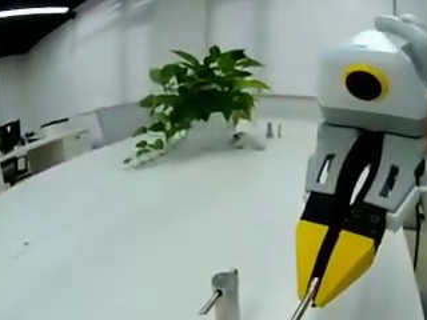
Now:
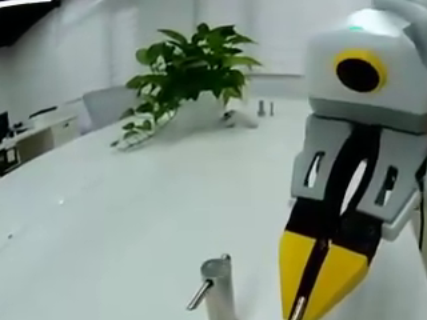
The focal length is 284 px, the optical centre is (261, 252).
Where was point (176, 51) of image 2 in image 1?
[189, 72]
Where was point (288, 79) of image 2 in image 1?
[297, 100]
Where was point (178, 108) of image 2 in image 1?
[189, 128]
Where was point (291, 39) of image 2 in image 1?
[300, 60]
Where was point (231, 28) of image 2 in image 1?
[242, 52]
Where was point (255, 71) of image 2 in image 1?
[264, 93]
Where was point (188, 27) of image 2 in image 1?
[201, 46]
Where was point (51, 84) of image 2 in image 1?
[64, 96]
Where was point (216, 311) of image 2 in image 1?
[224, 319]
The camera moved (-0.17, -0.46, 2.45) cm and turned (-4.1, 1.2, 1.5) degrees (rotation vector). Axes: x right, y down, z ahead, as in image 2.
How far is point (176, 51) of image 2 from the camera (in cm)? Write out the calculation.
In image 1: (189, 72)
Lens distortion: too large to triangulate
Depth ≈ 68.7 cm
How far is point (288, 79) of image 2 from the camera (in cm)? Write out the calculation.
In image 1: (297, 100)
Lens distortion: too large to triangulate
Depth ≈ 209.9 cm
